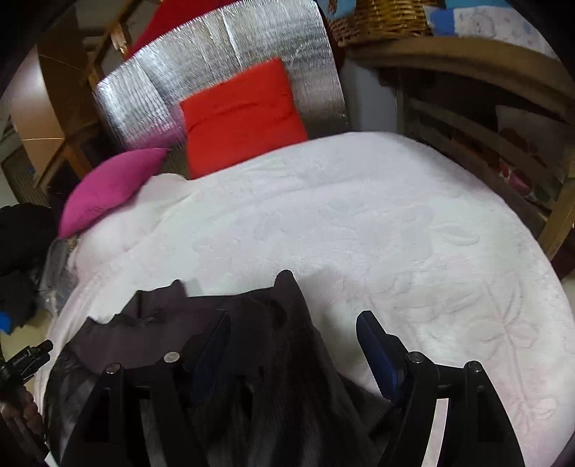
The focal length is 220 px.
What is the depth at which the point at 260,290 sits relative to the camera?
0.215m

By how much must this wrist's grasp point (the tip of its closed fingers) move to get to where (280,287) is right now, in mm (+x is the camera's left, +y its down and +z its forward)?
(11, -4, 75)

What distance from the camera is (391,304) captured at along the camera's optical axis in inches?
7.47

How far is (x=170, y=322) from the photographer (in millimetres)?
197

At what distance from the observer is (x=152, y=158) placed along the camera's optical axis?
589 millimetres

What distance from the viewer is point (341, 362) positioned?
16.9 cm

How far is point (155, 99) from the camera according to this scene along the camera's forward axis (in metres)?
0.604

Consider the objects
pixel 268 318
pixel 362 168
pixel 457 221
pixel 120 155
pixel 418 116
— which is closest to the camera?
pixel 268 318

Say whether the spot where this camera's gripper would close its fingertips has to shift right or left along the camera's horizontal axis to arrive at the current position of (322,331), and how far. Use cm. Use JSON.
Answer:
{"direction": "right", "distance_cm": 2.8}

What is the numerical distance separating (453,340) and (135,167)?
2.570 ft

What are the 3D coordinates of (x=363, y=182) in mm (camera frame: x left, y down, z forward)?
(-116, -113, 330)

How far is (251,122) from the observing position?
0.583m

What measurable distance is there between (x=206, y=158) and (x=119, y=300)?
19.11 inches

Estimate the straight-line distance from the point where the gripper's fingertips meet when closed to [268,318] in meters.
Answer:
0.055

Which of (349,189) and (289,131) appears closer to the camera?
(349,189)

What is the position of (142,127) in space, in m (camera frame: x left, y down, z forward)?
(0.635, -0.539, 0.675)

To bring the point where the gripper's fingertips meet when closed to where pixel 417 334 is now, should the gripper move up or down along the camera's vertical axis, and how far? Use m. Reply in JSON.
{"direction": "down", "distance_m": 0.036}

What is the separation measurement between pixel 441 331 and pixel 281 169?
1.339ft

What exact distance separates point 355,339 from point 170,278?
27.7 cm

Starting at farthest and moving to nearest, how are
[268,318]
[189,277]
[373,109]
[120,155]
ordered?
[373,109] > [120,155] > [189,277] > [268,318]

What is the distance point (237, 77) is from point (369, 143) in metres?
0.533

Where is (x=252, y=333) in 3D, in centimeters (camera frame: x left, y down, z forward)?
(3.1, 6.6, 17.0)

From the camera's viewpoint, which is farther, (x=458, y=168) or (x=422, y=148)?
(x=422, y=148)

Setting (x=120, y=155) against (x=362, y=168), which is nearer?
(x=362, y=168)

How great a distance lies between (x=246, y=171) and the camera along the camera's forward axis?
0.480m

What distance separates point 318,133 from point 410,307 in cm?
79.6

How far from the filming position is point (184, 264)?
0.320m
